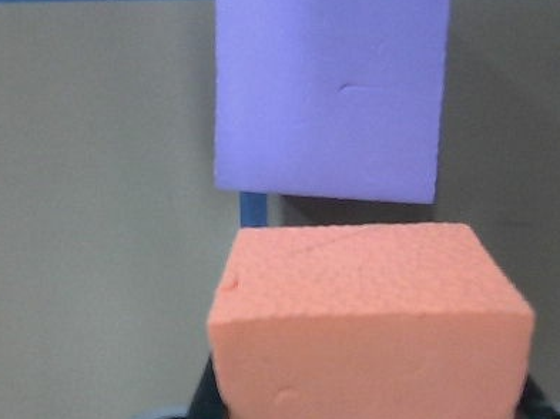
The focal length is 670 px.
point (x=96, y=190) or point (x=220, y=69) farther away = point (x=96, y=190)
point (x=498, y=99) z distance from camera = 22.8 centimeters
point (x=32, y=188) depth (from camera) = 25.2 centimeters
